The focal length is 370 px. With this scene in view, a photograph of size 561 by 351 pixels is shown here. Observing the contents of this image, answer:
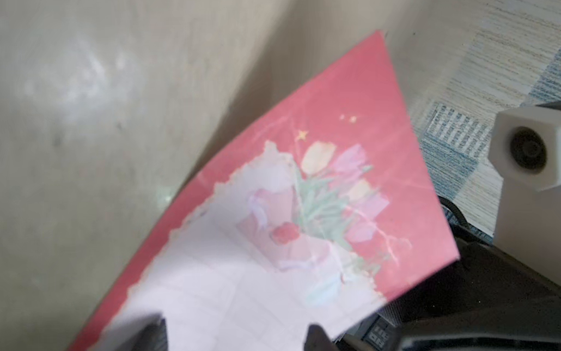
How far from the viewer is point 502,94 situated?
2.088 feet

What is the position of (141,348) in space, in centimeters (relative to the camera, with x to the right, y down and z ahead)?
(-3.2, 3.7, 8.5)

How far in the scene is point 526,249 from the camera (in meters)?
0.210

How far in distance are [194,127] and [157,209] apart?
1.7cm

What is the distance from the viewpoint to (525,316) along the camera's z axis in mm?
169

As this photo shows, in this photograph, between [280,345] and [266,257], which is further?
[280,345]

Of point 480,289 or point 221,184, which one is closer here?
point 221,184

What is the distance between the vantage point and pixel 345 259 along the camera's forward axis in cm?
11.9

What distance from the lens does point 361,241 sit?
0.387 ft

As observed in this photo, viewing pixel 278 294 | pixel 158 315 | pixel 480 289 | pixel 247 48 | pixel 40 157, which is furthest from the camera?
pixel 480 289

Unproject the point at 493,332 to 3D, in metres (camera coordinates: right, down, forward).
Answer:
(0.081, 0.056, 0.162)

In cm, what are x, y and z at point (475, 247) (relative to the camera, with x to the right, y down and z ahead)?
(10.4, 3.5, 22.2)

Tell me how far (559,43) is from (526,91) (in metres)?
0.076

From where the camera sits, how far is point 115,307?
0.073 metres

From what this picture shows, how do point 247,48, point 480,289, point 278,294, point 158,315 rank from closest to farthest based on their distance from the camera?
point 247,48 → point 158,315 → point 278,294 → point 480,289

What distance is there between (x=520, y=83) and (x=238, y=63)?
0.674 metres

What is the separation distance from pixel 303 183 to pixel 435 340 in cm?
10.9

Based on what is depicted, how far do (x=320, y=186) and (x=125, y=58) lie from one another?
0.210 ft

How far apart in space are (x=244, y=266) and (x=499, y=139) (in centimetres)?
16.0

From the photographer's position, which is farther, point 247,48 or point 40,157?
point 247,48

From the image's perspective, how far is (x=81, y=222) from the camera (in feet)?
0.172

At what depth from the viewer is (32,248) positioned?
0.155 ft

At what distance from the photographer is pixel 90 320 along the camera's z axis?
0.227 ft
